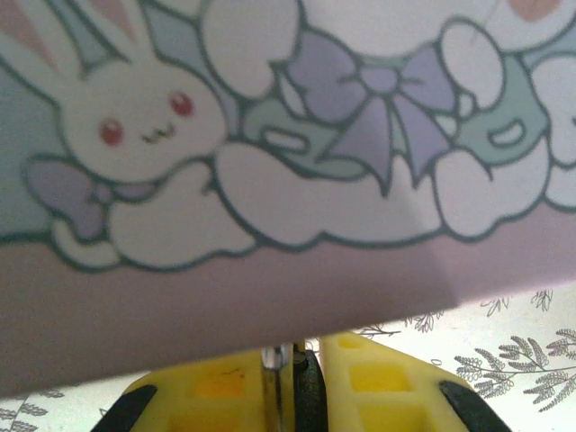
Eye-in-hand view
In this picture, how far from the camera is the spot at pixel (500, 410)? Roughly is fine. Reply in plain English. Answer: It's 15 cm away.
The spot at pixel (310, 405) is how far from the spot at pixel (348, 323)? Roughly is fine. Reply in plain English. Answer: Roughly 3 cm in a straight line.
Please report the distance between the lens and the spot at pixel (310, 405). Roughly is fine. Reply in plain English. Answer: The camera is 7 cm from the spot at pixel (310, 405).
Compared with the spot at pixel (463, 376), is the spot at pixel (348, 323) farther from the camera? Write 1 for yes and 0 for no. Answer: 0
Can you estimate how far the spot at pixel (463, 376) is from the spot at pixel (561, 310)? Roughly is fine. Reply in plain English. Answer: They're about 6 cm apart.
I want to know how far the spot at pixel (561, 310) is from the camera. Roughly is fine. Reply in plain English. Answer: Around 15 cm.
